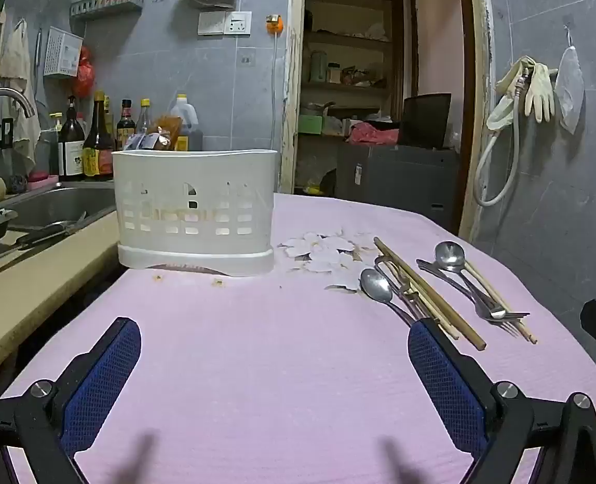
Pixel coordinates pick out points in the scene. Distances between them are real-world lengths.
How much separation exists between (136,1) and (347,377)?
1.14m

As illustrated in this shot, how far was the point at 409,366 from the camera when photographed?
0.677ft

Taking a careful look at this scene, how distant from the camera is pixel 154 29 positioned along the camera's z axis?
2.650 feet

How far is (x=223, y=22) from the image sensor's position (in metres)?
0.82

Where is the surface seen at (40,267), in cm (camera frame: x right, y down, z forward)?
(-28.9, 3.3, 27.3)

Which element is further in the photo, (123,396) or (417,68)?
(417,68)

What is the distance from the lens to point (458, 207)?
3.807ft

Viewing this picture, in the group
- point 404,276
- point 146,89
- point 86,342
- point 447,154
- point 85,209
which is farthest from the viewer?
point 447,154

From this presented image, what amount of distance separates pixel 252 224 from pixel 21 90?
0.78 metres

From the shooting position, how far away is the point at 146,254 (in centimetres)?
32.2

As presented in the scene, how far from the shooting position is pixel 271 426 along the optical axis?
15.1 cm

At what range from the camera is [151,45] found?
0.83m

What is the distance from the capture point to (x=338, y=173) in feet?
5.88

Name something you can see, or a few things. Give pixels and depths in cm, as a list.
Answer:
- white slotted caddy (194,212): 31.0 cm

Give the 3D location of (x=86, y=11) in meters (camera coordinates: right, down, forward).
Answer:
(-0.681, -0.763, 0.664)

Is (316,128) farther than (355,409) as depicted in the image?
Yes

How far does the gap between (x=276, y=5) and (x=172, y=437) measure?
3.599 ft

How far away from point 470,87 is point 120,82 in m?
1.29
